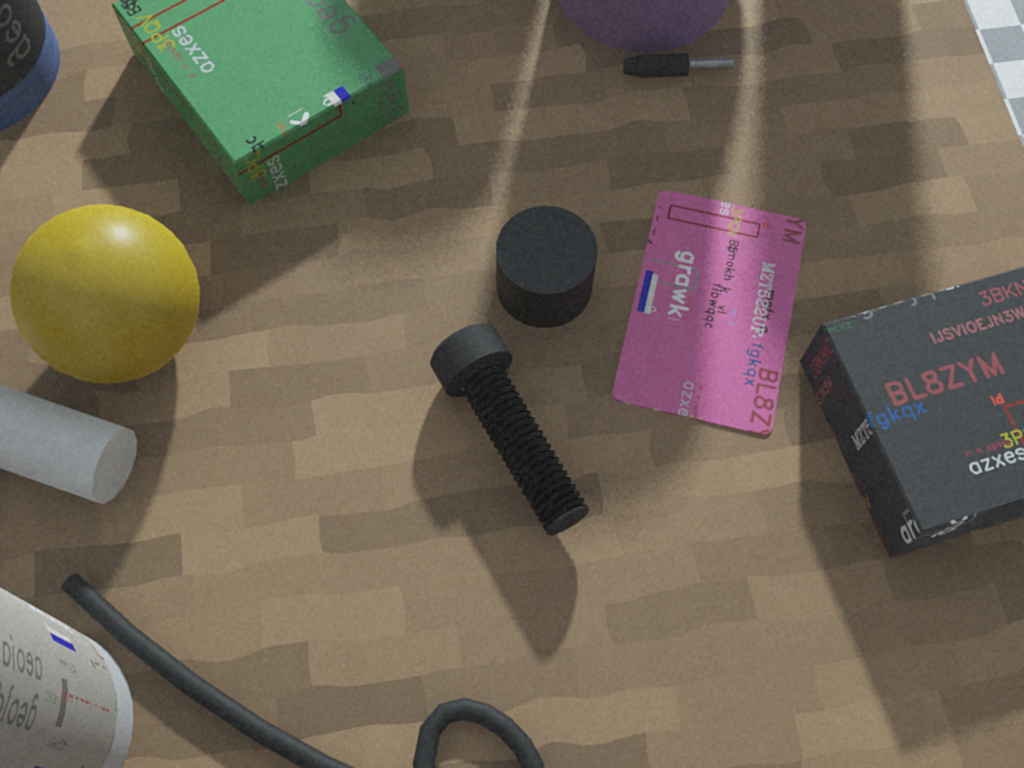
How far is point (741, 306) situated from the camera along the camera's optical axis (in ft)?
1.256

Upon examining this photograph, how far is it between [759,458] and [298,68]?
0.688ft

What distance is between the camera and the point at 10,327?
37.9cm

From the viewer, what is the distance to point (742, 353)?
0.376 meters

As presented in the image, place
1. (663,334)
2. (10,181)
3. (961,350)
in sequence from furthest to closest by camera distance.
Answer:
(10,181) → (663,334) → (961,350)

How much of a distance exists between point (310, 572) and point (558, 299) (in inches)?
4.64

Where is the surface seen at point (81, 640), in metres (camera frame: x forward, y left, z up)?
(0.309, 0.120, -0.072)

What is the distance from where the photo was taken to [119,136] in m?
0.411

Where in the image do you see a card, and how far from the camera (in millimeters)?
(712, 313), 382 millimeters

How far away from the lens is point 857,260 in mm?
392

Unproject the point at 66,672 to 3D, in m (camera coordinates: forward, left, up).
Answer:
(0.279, 0.113, -0.073)

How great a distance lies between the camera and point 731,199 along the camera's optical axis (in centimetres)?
40.2

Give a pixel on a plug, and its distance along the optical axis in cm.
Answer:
[671,65], 41.7 cm

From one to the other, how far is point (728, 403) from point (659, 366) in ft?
0.086

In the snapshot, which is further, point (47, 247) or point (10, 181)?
point (10, 181)

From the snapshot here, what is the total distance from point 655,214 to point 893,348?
9.9 centimetres

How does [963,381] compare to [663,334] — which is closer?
[963,381]

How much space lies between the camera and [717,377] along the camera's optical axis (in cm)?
37.2

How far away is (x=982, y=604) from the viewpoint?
0.342 metres
